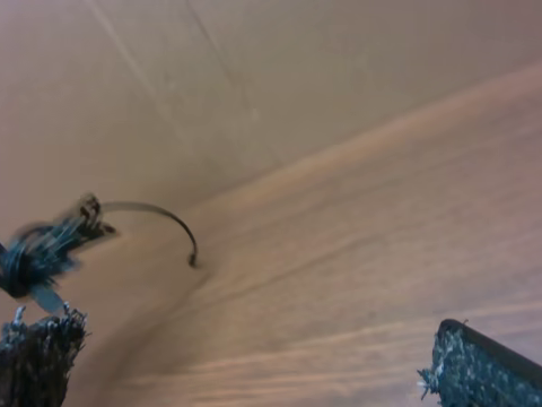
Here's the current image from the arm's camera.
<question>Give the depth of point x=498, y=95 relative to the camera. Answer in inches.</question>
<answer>19.9 in.</answer>
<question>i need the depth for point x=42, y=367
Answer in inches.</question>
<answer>3.1 in.</answer>
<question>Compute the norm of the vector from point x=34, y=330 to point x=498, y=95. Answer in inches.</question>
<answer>23.1 in.</answer>
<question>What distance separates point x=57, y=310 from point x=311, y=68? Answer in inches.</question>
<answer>18.6 in.</answer>
